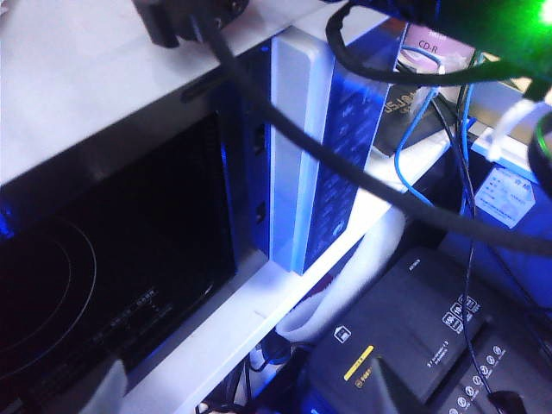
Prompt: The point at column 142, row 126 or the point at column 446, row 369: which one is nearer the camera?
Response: The point at column 142, row 126

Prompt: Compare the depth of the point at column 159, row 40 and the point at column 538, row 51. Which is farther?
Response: The point at column 159, row 40

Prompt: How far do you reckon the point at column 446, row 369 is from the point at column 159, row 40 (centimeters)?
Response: ~60.6 cm

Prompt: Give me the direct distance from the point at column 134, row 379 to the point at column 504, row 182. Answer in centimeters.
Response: ~50.4 cm

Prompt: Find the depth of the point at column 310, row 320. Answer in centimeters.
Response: ~59.4 cm

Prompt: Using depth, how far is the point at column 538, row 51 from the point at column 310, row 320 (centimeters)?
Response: ~52.8 cm

